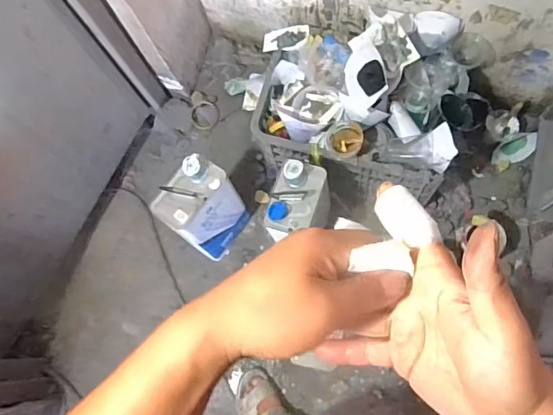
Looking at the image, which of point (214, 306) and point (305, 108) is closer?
point (214, 306)

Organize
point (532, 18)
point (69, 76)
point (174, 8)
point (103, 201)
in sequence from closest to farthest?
1. point (532, 18)
2. point (69, 76)
3. point (174, 8)
4. point (103, 201)

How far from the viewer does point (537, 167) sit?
125.7 centimetres

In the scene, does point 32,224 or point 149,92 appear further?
point 149,92

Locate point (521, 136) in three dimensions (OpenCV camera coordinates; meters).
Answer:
(0.722, -0.210, 1.338)

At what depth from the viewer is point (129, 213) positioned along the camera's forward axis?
149.3cm

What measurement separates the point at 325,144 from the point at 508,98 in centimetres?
59.2

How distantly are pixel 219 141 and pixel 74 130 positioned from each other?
1.406 feet

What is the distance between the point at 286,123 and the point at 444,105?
14.91 inches

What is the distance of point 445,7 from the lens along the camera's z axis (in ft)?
3.545

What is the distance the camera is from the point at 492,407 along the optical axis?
0.819ft

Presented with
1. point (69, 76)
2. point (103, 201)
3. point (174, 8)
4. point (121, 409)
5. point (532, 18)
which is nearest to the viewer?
point (121, 409)

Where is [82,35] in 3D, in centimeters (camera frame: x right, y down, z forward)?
(-43.0, -38.7, 112.7)

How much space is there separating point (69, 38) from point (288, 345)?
104.9 centimetres

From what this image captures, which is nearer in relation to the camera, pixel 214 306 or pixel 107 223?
pixel 214 306

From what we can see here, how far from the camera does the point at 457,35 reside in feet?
3.790

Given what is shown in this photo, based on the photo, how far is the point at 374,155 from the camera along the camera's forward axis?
113.2 centimetres

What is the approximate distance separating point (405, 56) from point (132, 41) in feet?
2.301

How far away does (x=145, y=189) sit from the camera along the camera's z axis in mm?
1510

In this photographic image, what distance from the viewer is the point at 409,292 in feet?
0.966

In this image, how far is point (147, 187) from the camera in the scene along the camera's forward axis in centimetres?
151.3

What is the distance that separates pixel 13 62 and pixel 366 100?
0.718 meters

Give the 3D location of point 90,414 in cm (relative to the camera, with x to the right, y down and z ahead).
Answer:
(-9.9, 11.2, 27.3)
